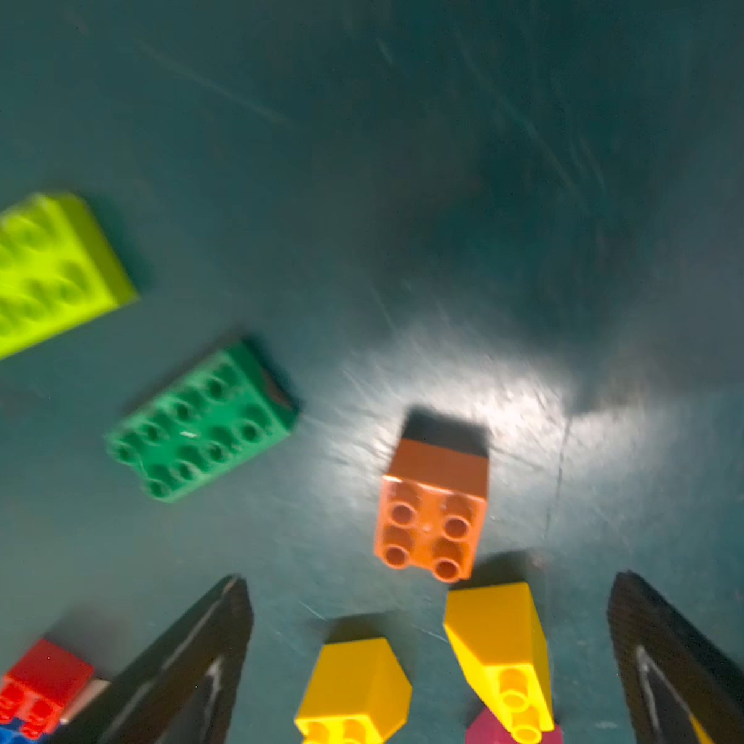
How far are the pincers' tips from the orange brick @ (x=431, y=516)? Tell me briefly.
Answer:
My estimate: 36 millimeters.
